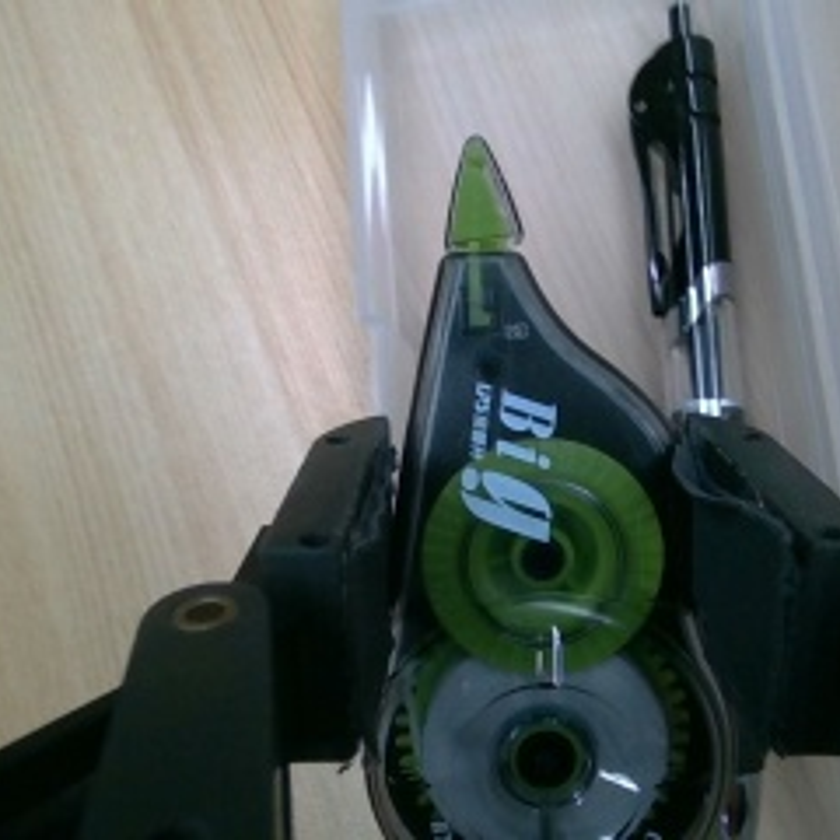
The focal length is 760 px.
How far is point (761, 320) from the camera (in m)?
0.14
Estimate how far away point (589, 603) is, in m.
0.09
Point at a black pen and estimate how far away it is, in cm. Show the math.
Location: (677, 85)
Endpoints: (644, 212), (721, 207)
Span in pixels = √((721 − 644)² + (212 − 207)²) = 77 px
Physical span ≈ 1.4 cm
Distance from the camera = focal length × physical span ÷ span in pixels = 760 × 1.4 ÷ 77 = 13.8 cm
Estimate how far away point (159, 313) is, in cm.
15.6
